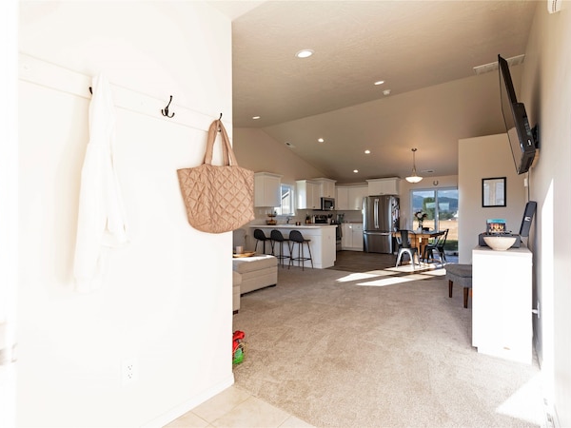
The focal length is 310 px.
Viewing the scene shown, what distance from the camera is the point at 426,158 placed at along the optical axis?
7903mm

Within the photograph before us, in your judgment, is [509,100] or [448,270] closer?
[509,100]

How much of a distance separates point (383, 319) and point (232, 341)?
181cm

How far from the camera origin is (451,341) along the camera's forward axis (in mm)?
2790

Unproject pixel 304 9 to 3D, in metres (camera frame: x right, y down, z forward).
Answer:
(0.14, -1.57, 2.40)

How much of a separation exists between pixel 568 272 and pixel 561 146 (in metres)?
0.70

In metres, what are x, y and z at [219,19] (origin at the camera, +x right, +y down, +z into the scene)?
(-0.45, -1.33, 2.12)

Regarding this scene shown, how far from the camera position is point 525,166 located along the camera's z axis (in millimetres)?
2765

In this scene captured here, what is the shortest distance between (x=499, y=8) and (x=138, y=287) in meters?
3.50

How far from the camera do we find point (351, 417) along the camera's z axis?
1792mm

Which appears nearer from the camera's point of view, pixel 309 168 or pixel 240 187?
pixel 240 187

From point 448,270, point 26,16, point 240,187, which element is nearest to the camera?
point 26,16

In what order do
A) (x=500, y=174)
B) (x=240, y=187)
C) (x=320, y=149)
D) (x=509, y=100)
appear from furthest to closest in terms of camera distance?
(x=320, y=149) → (x=500, y=174) → (x=509, y=100) → (x=240, y=187)

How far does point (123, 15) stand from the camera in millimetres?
1601

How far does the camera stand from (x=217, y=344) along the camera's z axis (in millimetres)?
2061

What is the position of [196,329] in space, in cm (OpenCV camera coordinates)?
(-55, 72, 194)

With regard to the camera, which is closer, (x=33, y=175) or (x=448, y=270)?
(x=33, y=175)

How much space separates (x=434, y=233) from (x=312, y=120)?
12.1 ft

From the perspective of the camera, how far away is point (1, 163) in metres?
0.36

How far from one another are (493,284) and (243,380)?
6.91 ft

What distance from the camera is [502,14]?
108 inches

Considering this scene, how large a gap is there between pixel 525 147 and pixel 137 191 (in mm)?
2850

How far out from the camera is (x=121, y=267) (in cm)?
159
